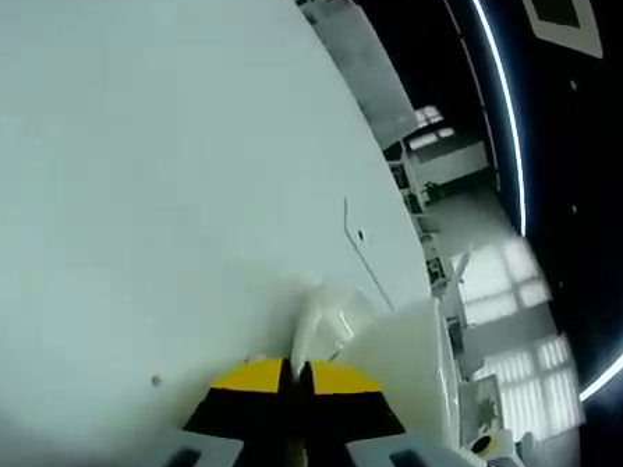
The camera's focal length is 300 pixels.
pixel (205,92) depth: 145 mm
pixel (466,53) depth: 3742 mm
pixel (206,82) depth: 149 mm
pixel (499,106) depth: 3700 mm
